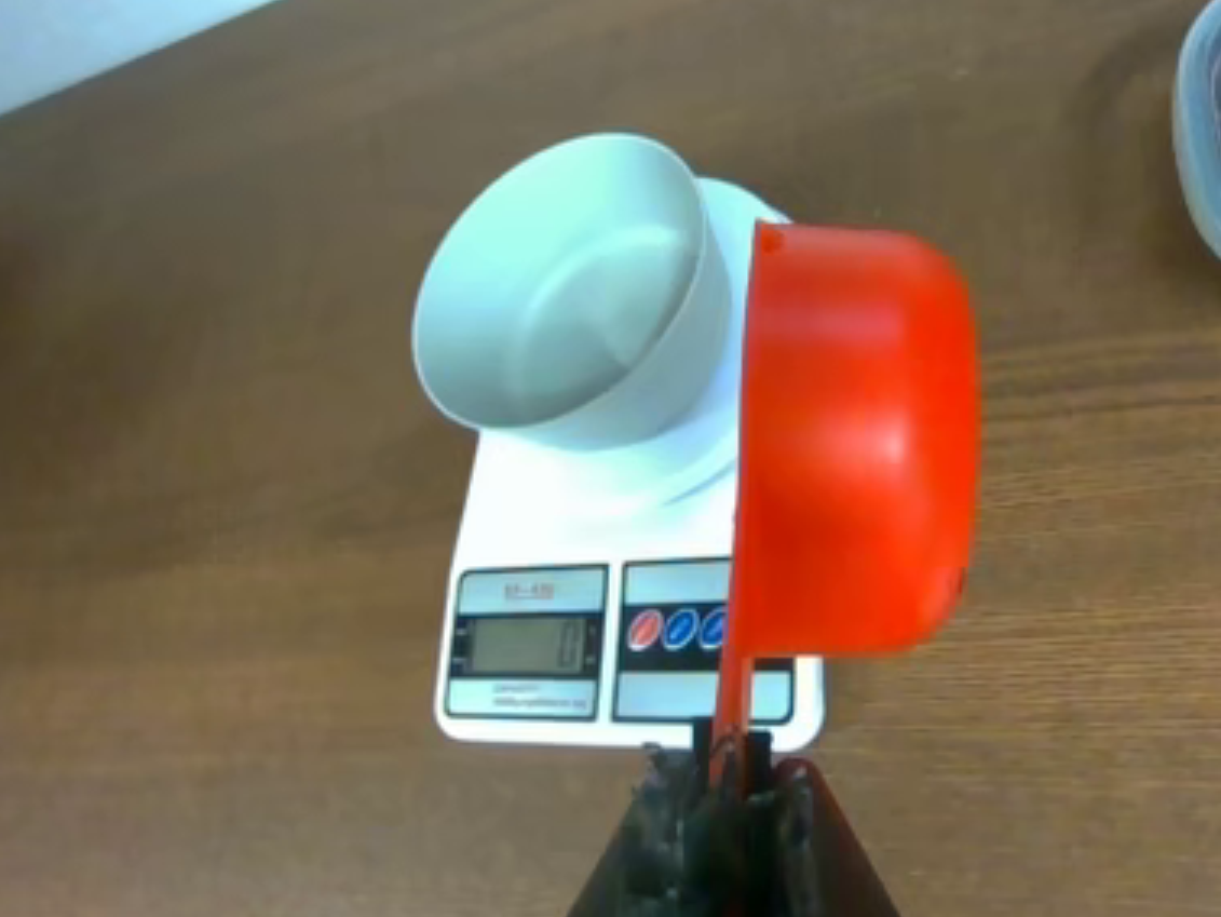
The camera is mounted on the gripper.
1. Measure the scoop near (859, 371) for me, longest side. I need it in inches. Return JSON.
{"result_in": 1.8}
